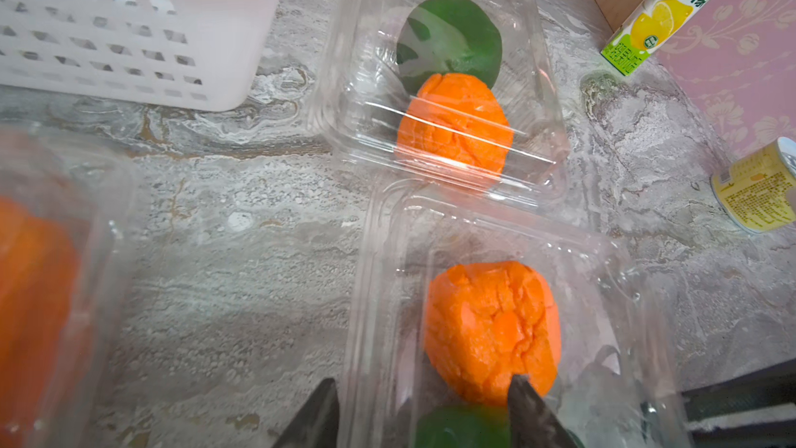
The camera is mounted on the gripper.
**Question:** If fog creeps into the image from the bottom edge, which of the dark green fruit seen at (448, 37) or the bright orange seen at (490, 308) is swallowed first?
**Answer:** The bright orange.

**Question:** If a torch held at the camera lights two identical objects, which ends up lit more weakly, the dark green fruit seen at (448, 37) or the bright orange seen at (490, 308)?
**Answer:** The dark green fruit.

